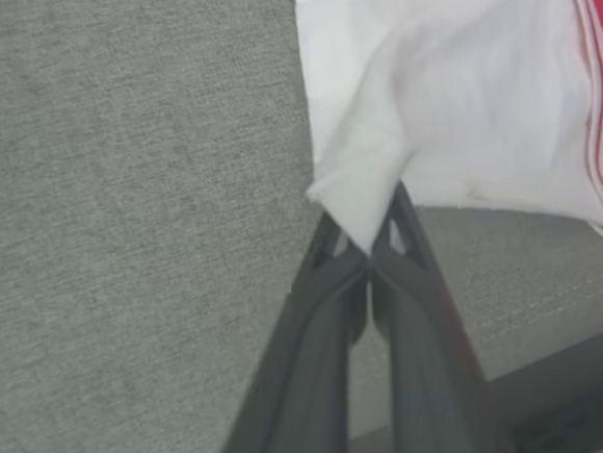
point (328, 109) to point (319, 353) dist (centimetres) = 10.5
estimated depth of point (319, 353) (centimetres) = 7.0
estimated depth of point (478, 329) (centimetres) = 18.5
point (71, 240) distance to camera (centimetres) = 16.9
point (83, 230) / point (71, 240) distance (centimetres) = 0.4
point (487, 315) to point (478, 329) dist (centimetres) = 0.6
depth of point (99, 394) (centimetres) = 17.3
